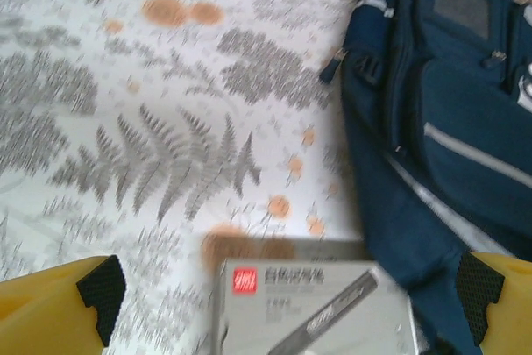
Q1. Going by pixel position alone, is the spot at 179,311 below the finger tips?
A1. Yes

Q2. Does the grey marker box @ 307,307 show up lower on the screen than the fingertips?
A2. Yes

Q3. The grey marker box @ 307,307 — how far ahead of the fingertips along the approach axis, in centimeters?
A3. Around 9.1 centimeters

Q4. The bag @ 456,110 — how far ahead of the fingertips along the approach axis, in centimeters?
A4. Around 22.9 centimeters

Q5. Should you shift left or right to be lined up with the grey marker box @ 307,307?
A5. Right

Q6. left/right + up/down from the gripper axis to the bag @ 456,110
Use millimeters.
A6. Right by 158 millimeters / down by 36 millimeters

